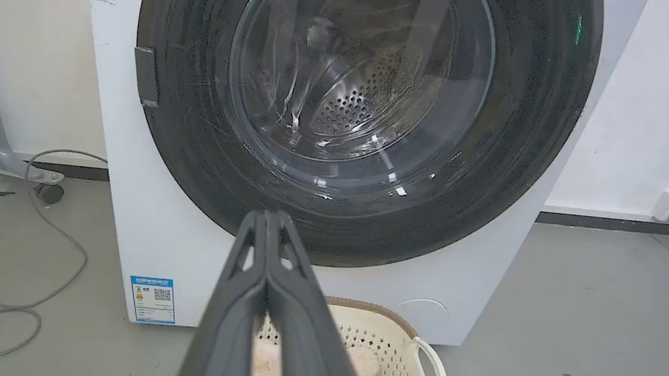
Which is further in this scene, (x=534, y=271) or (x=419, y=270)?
(x=534, y=271)

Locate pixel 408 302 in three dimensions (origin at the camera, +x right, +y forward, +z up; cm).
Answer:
(12.2, 64.3, -19.3)

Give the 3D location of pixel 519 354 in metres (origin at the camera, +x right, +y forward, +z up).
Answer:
(0.364, 0.776, -0.331)

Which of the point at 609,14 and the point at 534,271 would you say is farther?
the point at 534,271

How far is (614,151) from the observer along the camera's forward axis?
117.4 cm

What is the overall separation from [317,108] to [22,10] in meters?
0.841

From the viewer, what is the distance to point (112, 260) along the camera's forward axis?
2.483ft

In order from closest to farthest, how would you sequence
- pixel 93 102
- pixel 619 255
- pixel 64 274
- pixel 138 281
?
1. pixel 138 281
2. pixel 64 274
3. pixel 93 102
4. pixel 619 255

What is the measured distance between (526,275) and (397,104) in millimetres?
718

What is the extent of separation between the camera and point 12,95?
87.4 cm

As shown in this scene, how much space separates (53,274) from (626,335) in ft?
4.110

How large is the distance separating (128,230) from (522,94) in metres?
0.541

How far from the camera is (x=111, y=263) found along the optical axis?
0.748 metres

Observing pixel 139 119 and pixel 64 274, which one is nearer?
pixel 139 119

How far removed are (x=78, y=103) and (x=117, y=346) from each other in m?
0.680

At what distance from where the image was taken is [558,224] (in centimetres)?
127.4

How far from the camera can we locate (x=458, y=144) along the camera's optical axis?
1.675ft

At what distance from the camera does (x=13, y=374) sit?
502mm

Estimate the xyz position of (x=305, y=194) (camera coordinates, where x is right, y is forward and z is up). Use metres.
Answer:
(-0.041, 0.515, -0.010)

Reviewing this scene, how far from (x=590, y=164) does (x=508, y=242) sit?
0.772m

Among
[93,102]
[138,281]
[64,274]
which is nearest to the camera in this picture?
[138,281]

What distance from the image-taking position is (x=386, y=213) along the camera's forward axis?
52.1 cm

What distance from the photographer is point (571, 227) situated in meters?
1.280
